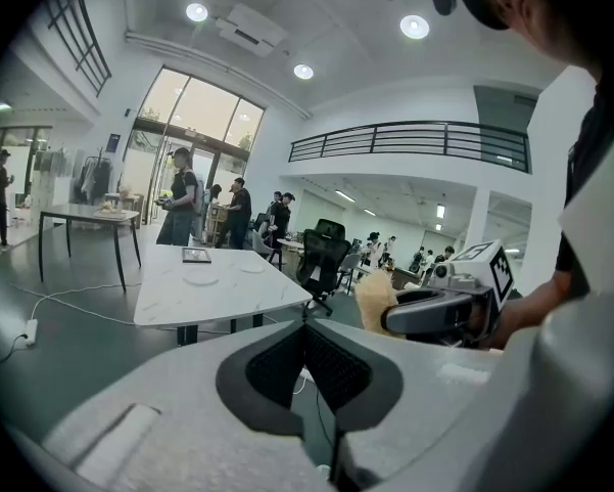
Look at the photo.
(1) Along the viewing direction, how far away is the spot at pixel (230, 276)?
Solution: Looking through the camera, the spot at pixel (230, 276) is about 0.69 m away.
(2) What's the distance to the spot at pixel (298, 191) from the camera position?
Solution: The spot at pixel (298, 191) is at a depth of 5.53 m.
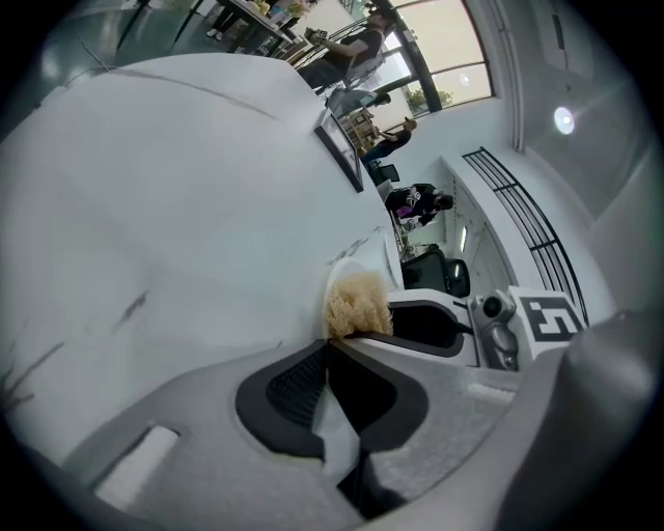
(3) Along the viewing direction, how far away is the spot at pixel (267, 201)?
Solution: Looking through the camera, the spot at pixel (267, 201) is about 0.10 m away.
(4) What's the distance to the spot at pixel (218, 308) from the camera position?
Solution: The spot at pixel (218, 308) is at a depth of 0.06 m.
